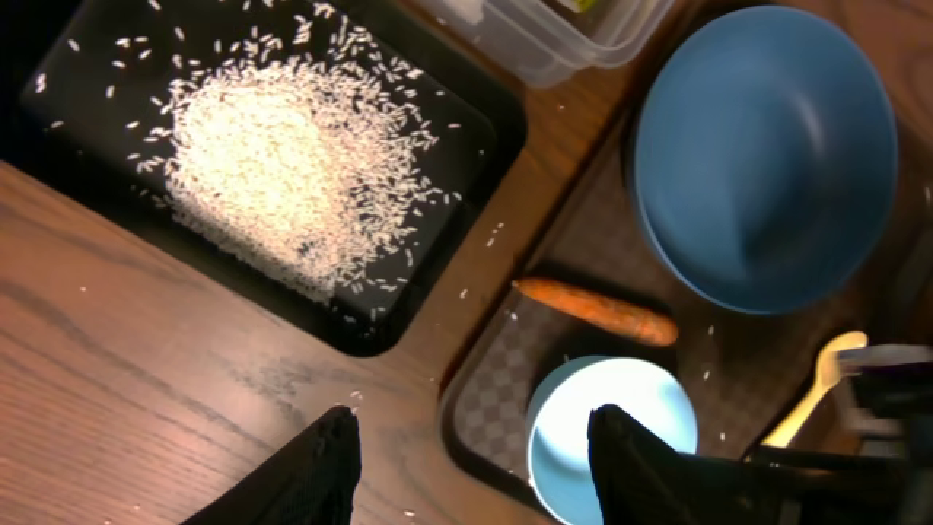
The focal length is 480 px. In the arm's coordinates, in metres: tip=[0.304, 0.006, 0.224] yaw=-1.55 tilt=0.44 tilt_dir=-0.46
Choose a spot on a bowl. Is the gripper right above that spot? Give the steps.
Bowl: at (766, 169)
Where the gripper would land: (395, 289)
Offset right in the image ≈ 0.284 m
Offset up in the image ≈ 0.090 m
Image right, in the arm's axes = (cos(yaw), sin(yaw)) = (cos(-1.55), sin(-1.55)) = (0.021, -1.000)
Image up, in the arm's axes = (-sin(yaw), cos(yaw)) = (1.000, 0.021)
Move = offset right * image right + offset up * image up = 0.284 * (0.021, -1.000) + 0.090 * (1.000, 0.021) = (0.096, -0.282) m
Target = tip + move = (0.304, 0.006) + (0.096, -0.282) = (0.400, -0.276) m
Length of the move = sqrt(0.096^2 + (-0.282)^2) = 0.298 m
Lined up (within 0.02 m)? 0.298 >= 0.02, so no
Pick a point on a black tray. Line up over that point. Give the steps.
Black tray: at (73, 155)
Where the gripper would land: (395, 289)
Offset right in the image ≈ -0.189 m
Offset up in the image ≈ 0.082 m
Image right, in the arm's axes = (cos(yaw), sin(yaw)) = (cos(-1.55), sin(-1.55)) = (0.021, -1.000)
Image up, in the arm's axes = (-sin(yaw), cos(yaw)) = (1.000, 0.021)
Move = offset right * image right + offset up * image up = -0.189 * (0.021, -1.000) + 0.082 * (1.000, 0.021) = (0.078, 0.191) m
Target = tip + move = (0.304, 0.006) + (0.078, 0.191) = (0.382, 0.197) m
Length of the move = sqrt(0.078^2 + 0.191^2) = 0.206 m
Lined up before moving (within 0.02 m)? 0.206 >= 0.02, so no
